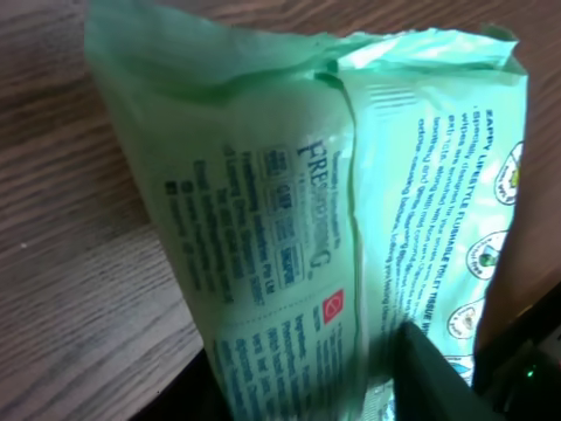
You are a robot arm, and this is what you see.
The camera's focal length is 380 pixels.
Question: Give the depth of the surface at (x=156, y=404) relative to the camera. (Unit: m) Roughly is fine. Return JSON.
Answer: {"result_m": 0.06}

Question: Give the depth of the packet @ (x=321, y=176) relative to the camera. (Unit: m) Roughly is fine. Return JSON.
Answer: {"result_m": 0.06}

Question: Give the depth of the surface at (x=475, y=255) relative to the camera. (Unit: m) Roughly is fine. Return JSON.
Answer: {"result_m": 0.08}

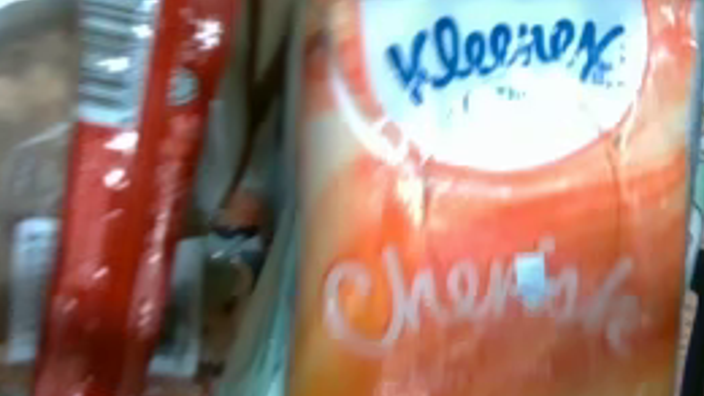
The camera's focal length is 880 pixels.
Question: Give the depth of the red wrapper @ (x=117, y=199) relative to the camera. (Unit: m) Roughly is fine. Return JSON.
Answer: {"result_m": 0.21}

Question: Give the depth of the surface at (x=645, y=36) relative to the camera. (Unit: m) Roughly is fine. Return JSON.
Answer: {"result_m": 0.12}

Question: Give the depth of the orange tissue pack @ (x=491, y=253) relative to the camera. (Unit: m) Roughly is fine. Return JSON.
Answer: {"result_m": 0.12}

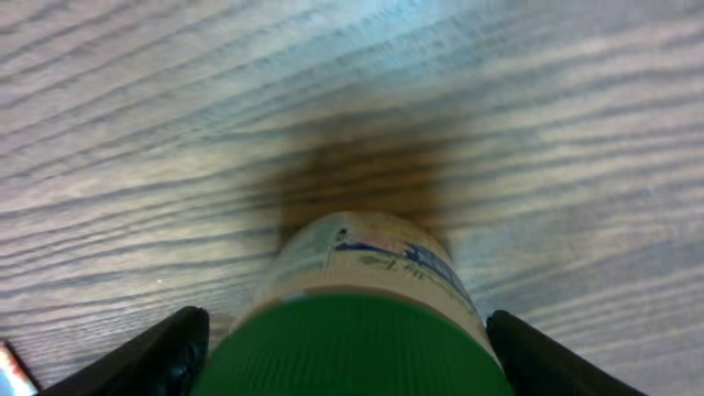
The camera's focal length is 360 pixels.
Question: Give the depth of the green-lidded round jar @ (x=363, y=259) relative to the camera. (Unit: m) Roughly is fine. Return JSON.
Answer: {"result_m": 0.09}

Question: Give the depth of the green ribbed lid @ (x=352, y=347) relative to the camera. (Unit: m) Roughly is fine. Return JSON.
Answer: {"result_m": 0.06}

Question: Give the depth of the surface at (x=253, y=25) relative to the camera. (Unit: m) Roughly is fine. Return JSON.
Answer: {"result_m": 0.11}

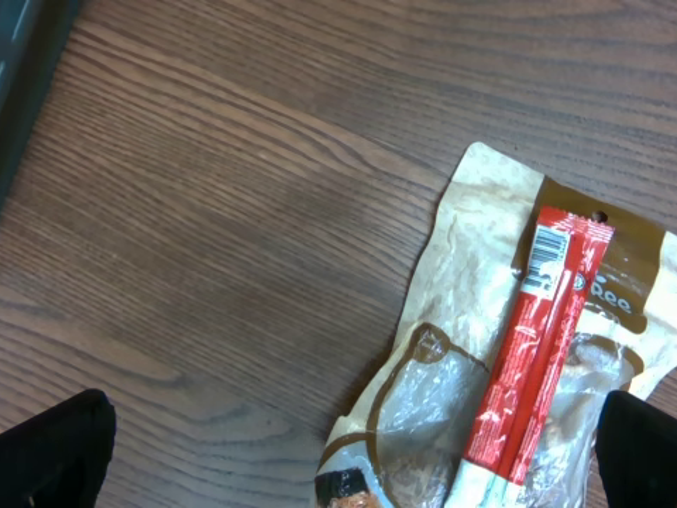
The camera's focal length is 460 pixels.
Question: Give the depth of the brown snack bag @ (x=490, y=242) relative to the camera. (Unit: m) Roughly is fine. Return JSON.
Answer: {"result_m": 0.23}

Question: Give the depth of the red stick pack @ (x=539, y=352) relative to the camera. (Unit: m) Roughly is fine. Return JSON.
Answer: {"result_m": 0.21}

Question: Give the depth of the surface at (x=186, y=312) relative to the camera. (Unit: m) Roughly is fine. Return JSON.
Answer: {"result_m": 0.27}

